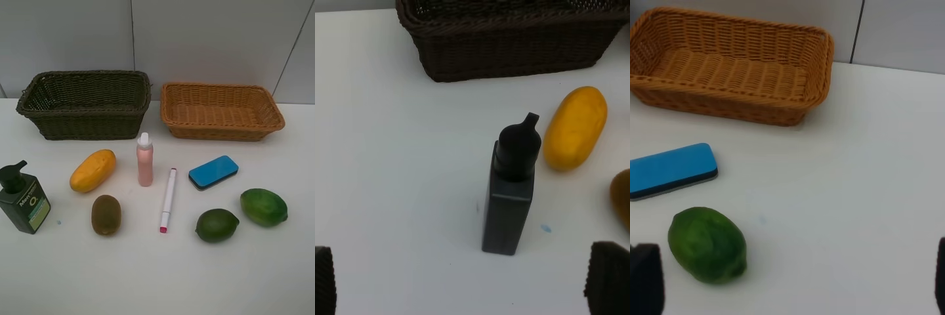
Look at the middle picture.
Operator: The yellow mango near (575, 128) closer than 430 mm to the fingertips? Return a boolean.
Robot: true
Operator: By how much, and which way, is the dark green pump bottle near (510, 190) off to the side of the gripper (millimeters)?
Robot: The left-right offset of the dark green pump bottle near (510, 190) with respect to the end effector is 48 mm to the right.
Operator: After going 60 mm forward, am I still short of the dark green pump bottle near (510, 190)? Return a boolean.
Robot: true
